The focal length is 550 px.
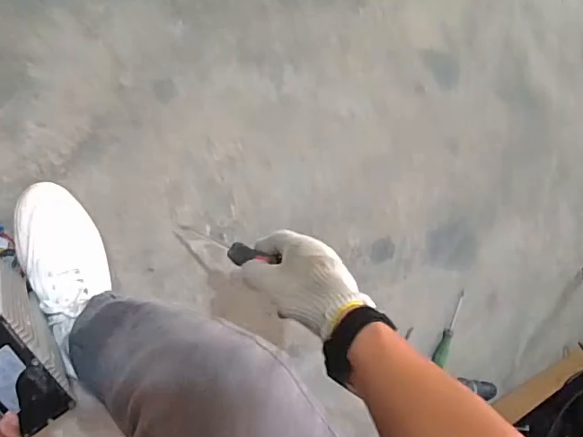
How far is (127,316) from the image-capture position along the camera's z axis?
452 mm

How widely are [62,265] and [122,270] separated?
4.22 inches

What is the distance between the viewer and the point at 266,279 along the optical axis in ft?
1.769

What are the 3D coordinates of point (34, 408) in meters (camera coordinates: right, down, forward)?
(-0.226, 0.167, 0.431)

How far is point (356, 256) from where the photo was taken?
0.821 m

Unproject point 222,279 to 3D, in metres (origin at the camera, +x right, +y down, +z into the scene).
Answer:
(-0.094, 0.083, 0.742)

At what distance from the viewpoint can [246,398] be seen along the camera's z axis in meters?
0.276

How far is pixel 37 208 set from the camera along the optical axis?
0.600 metres

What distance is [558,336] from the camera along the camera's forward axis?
985mm

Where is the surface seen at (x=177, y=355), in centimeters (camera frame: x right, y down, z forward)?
(-6.6, 8.0, 31.1)

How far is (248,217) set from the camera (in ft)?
2.485

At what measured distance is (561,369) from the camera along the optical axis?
3.072ft

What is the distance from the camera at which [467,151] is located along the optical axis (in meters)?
0.851
